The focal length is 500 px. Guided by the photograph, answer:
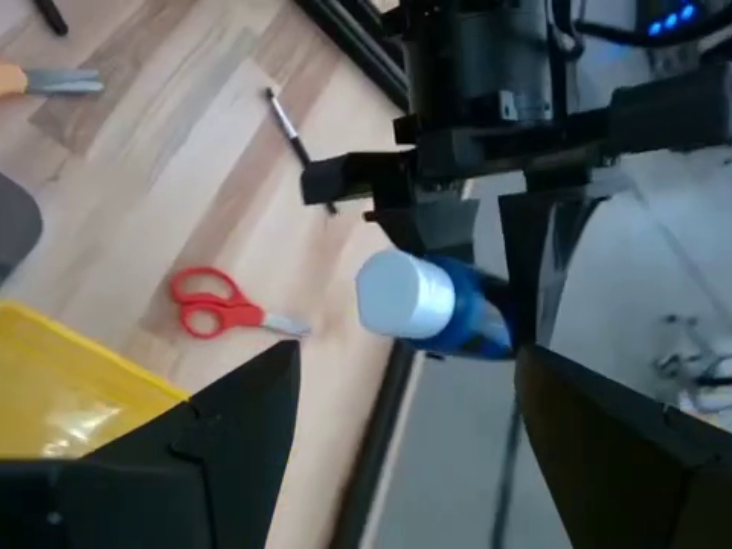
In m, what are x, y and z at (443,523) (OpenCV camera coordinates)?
(0.260, 0.842, 1.663)

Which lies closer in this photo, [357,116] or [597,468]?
[597,468]

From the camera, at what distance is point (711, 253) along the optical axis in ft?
13.872

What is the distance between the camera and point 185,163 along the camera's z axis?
15.86 inches

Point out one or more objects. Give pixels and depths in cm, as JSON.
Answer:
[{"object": "blue bottle", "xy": [435, 304], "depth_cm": 15.3}]

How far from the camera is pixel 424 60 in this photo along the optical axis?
7.52 inches

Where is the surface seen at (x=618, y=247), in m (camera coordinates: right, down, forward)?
(1.598, -0.170, 3.136)

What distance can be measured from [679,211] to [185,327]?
14.943 feet

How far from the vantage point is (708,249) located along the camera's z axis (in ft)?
13.853

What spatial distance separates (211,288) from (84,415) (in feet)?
0.412

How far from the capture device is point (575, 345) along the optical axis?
2.525m

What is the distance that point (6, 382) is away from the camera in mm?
294

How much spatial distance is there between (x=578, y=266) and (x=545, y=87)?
2.776 meters

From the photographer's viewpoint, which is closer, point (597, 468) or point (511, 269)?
point (597, 468)

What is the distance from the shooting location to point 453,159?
183 mm

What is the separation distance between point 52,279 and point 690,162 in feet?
17.542

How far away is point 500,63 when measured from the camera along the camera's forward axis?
180 mm

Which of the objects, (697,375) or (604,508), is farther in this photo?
(697,375)
